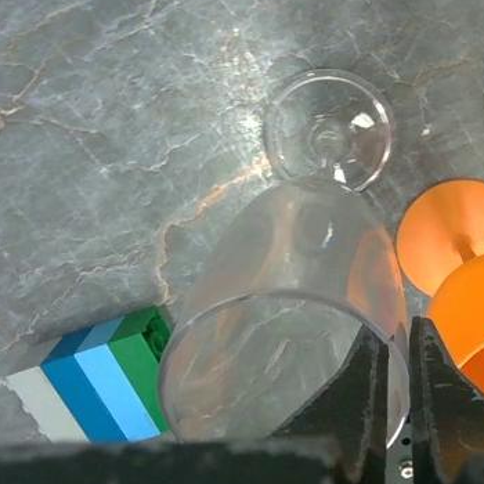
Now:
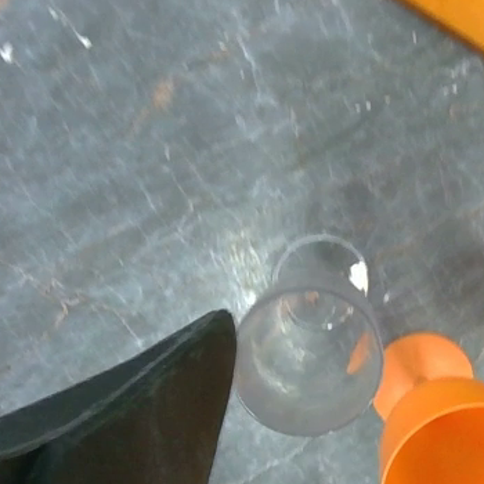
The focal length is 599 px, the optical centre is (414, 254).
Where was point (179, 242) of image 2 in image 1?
[147, 36]
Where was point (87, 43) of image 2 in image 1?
out of view
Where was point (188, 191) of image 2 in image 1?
out of view
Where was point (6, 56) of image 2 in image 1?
out of view
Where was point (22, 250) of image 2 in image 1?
out of view
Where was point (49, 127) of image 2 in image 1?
out of view
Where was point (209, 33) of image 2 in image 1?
out of view
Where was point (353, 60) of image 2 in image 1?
out of view
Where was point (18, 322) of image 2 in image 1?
out of view
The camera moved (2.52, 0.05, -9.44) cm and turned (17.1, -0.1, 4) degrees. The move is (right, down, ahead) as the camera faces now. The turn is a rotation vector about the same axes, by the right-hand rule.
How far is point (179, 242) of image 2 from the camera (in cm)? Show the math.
Match in image 1: (147, 36)
Lens distortion: small
With the camera's turn undone = (147, 36) rotated by (-17.1, 0.1, -4) degrees = (155, 241)
Parallax in x = 155 - 179 = -24 px
Pixels from centre = 155 - 414 = -259 px
Depth = (focal length * move right - pixels from centre * move ahead) / parallax = (599 * 2.52 - (-259) * (-9.44)) / (-24) = (1509.48 - 2444.96) / (-24) = -935.48 / (-24) = 39.0 cm
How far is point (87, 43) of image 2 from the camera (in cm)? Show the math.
Match in image 1: out of view, so can't triangulate
Depth by eye ≈ 37.9 cm
